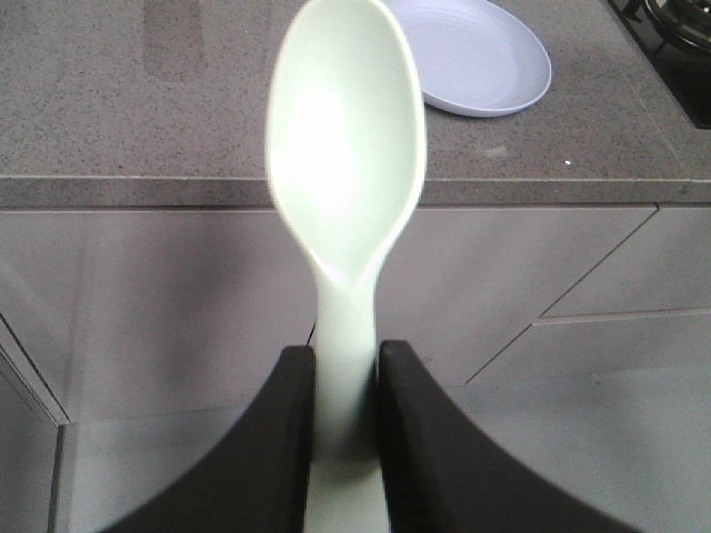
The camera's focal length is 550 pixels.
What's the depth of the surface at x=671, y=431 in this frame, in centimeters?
The depth is 140.8 cm.
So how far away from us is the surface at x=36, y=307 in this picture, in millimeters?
About 667 mm from the camera.
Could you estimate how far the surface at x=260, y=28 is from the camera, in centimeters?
Depth: 64.1 cm.
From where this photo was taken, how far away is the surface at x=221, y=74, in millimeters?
Estimated at 583 mm.
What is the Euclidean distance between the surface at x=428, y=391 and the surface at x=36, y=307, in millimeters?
I get 692 mm.
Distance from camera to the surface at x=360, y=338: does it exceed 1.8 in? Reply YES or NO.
YES
